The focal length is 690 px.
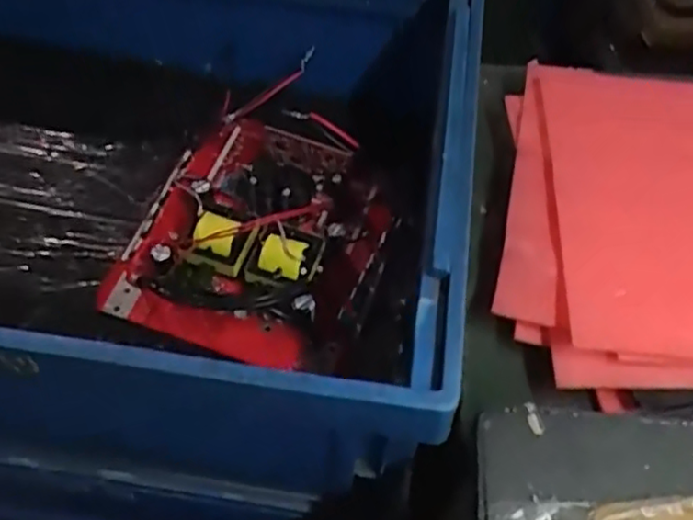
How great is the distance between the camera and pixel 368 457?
1.285ft

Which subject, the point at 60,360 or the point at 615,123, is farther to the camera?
the point at 615,123

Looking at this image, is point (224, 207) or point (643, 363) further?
point (224, 207)

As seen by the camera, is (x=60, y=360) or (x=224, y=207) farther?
(x=224, y=207)

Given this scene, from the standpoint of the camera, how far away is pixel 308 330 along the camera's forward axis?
0.465m

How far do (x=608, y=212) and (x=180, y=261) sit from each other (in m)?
0.304

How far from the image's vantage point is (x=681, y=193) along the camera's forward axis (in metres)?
0.508

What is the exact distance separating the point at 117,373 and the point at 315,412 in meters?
0.095

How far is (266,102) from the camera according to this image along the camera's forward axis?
53.4 centimetres

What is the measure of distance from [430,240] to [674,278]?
0.212m

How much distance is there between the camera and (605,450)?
0.338 m

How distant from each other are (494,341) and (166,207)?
0.259 m

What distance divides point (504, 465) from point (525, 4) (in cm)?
122.5

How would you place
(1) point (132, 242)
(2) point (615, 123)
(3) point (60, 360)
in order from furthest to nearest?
(2) point (615, 123) → (1) point (132, 242) → (3) point (60, 360)

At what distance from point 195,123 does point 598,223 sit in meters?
0.314

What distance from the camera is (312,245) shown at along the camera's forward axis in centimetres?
47.1

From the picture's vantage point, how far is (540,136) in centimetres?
53.4

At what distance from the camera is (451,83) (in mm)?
406

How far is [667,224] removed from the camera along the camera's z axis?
0.493 meters

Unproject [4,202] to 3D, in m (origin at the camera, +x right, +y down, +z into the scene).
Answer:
(-0.250, -0.042, 0.503)

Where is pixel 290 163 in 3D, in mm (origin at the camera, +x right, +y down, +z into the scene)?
(-42, -74, 522)

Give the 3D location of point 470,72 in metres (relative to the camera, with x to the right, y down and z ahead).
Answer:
(0.075, -0.114, 0.416)

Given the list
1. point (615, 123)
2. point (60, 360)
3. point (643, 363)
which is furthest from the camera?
point (615, 123)
